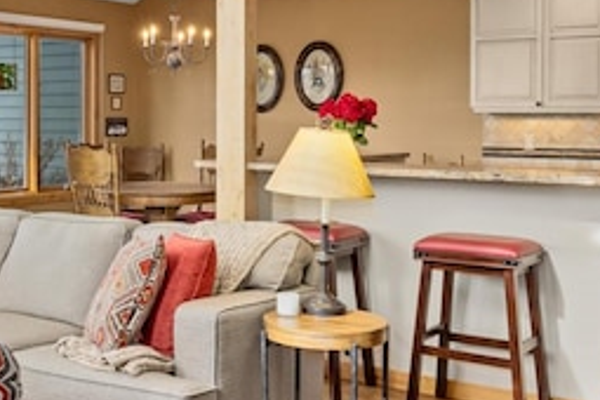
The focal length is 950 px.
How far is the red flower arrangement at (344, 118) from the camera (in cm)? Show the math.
Edges: (325, 100), (376, 127)
Physical size ~ 22.2 cm
Size in pixels = sqrt((376 - 325)**2 + (127 - 100)**2) = 58 px
Depth = focal length * physical size / size in pixels = 950 * 22.2 / 58 = 363.6 cm
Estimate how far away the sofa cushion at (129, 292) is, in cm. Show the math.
Edges: (154, 234), (103, 350)
Physical size ~ 43.6 cm
Size in pixels = sqrt((154 - 103)**2 + (350 - 234)**2) = 127 px
Depth = focal length * physical size / size in pixels = 950 * 43.6 / 127 = 326.1 cm
